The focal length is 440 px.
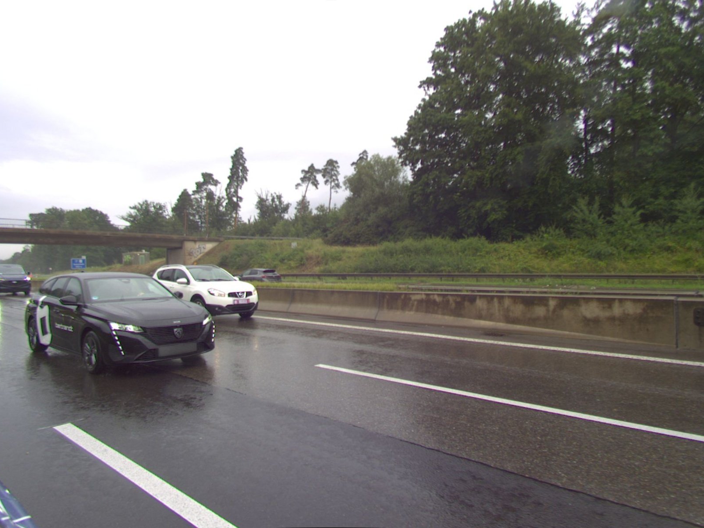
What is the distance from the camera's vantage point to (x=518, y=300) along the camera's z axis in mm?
9687

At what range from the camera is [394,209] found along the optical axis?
57337 millimetres

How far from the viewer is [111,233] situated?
57.8 m

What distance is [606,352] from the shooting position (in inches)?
338

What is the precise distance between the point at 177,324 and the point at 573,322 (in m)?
7.52

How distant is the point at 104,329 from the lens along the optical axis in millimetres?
6235

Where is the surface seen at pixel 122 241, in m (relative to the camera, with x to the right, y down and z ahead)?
(-32.17, -3.11, 60.23)

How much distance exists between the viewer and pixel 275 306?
47.9ft

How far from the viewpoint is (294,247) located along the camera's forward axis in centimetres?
5836

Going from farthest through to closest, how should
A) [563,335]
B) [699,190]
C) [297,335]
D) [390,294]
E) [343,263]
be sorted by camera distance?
[343,263], [699,190], [297,335], [390,294], [563,335]

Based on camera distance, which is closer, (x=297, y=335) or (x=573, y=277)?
(x=297, y=335)

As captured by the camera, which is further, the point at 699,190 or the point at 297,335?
the point at 699,190

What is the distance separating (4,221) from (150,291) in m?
55.0

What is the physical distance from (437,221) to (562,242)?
1591 centimetres

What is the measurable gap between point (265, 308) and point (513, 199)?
36074 mm

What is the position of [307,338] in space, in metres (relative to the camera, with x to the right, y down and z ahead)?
(-1.41, 2.30, 13.92)

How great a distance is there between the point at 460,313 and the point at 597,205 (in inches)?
1112

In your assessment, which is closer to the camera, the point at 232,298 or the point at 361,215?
the point at 232,298

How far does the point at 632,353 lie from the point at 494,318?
2632mm

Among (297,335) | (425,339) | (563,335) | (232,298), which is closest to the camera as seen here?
(563,335)

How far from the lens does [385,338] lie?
11.9 metres

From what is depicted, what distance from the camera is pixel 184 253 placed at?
66129mm

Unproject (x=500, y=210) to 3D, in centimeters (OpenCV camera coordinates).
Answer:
(1424, -505, 4290)
